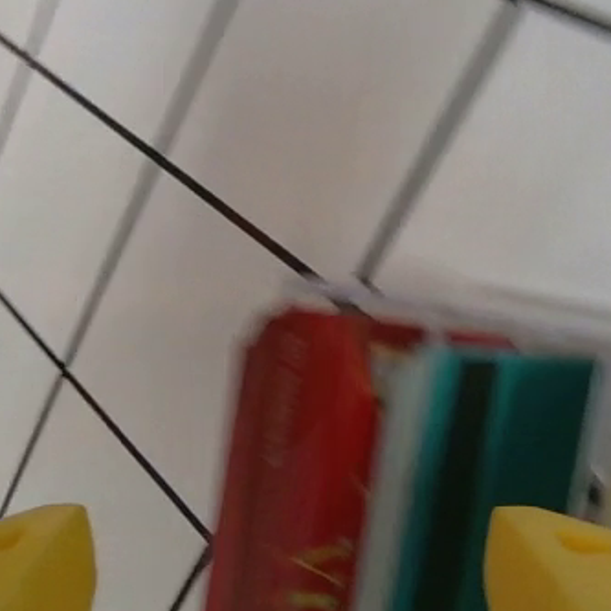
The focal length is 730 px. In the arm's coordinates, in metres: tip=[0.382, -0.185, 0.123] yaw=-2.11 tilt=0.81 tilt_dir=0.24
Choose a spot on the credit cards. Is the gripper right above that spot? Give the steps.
Credit cards: pixel (292, 529)
Where the gripper would land: (456, 475)
Error right in the picture ≈ -0.033 m
Error up in the picture ≈ -0.014 m
Picture right, in the arm's axes = (cos(yaw), sin(yaw)) = (cos(-2.11), sin(-2.11)) = (-0.513, -0.858)
Picture up, in the arm's axes = (-sin(yaw), cos(yaw)) = (0.858, -0.513)
Move = error right * picture right + error up * picture up = -0.033 * (-0.513, -0.858) + (-0.014) * (0.858, -0.513) = (0.005, 0.035) m
New position = tip + move = (0.382, -0.185) + (0.005, 0.035) = (0.387, -0.150) m
Distance to move = sqrt(0.005^2 + 0.035^2) = 0.035 m
Lined up (within 0.02 m)? 0.035 >= 0.02, so no
